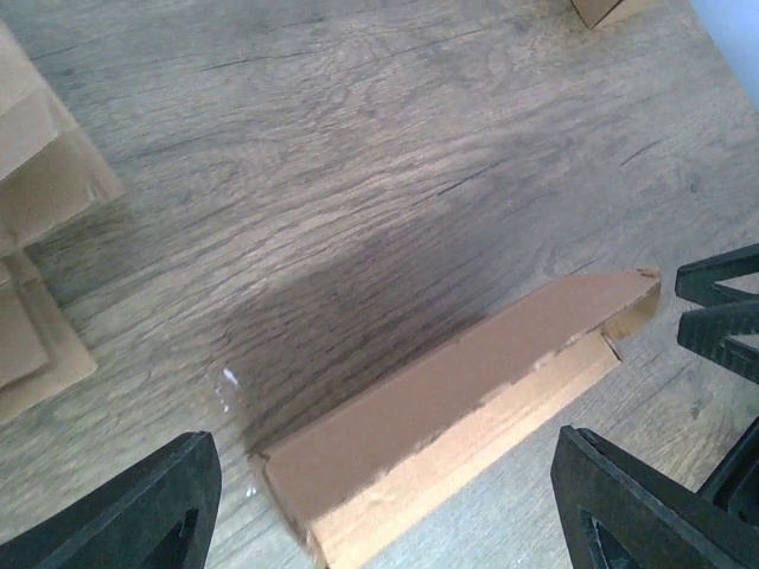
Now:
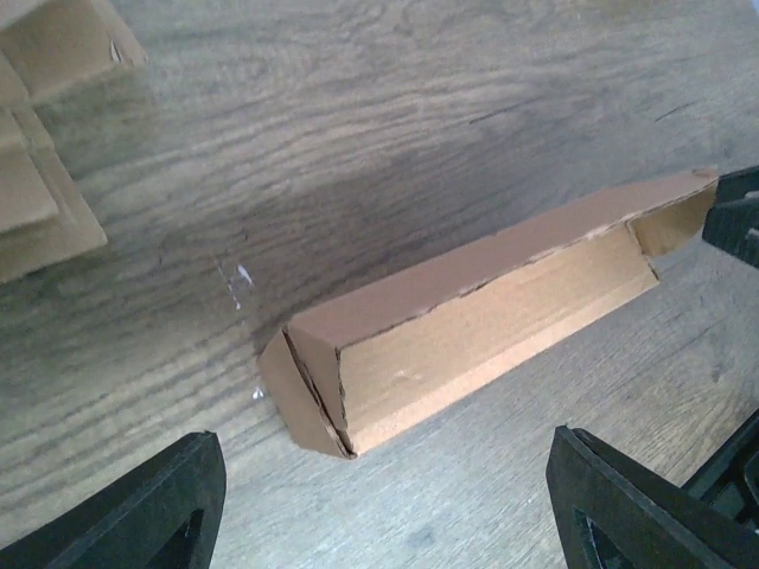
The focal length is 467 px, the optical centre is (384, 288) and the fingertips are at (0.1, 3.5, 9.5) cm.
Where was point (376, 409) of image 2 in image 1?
[353, 535]
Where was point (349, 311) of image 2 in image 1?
[319, 458]
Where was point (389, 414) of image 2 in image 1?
[366, 537]
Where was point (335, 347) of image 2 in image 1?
[303, 521]
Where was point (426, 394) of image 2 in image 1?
[398, 513]
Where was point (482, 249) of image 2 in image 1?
[443, 368]
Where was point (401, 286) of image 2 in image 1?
[368, 421]
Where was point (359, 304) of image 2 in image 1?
[329, 447]
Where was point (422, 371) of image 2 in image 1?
[394, 491]
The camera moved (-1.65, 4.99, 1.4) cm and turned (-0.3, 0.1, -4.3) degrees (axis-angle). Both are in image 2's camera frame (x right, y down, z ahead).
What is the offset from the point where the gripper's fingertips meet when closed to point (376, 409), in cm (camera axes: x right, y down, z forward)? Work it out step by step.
Same point in image 1: (353, 535)
Lens distortion: small
Without the rotation = (353, 535) rotated by (0.3, -0.1, 4.3) degrees = (334, 529)
Shift in y = 529 - 409 = 120 px
Pixels from centre = 529 - 288 = 241 px
Depth = (focal length × move down - pixels from centre × move ahead) / shift = (467 × 4.99 - 241 × 1.4) / 120 = (2330.33 - 337.4) / 120 = 1992.93 / 120 = 16.6 cm
Right of the camera = (x - centre x) × depth / focal length = (376 - 384) × 16.6 / 467 = -0.3 cm
Down from the camera = (y - centre y) × depth / focal length = (409 - 288) × 16.6 / 467 = 4.3 cm
Offset = (right, down, depth) - fingertips = (-0.3, 4.3, 16.6) - (0.1, 3.5, 9.5) = (-0.4, 0.8, 7.1) cm
If I closed now, would that point be between the fingertips? no
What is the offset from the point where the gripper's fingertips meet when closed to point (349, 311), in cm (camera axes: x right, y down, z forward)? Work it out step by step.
Same point in image 1: (319, 458)
Lens distortion: small
Without the rotation = (319, 458) rotated by (0.3, -0.1, 4.3) degrees = (306, 450)
Shift in y = 450 - 311 = 139 px
Pixels from centre = 450 - 288 = 162 px
Depth = (focal length × move down - pixels from centre × move ahead) / shift = (467 × 4.99 - 162 × 1.4) / 139 = (2330.33 - 226.8) / 139 = 2103.53 / 139 = 15.1 cm
Right of the camera = (x - centre x) × depth / focal length = (349 - 384) × 15.1 / 467 = -1.1 cm
Down from the camera = (y - centre y) × depth / focal length = (311 - 288) × 15.1 / 467 = 0.7 cm
Offset = (right, down, depth) - fingertips = (-1.1, 0.7, 15.1) - (0.1, 3.5, 9.5) = (-1.2, -2.8, 5.6) cm
If I closed now, would that point be between the fingertips? no
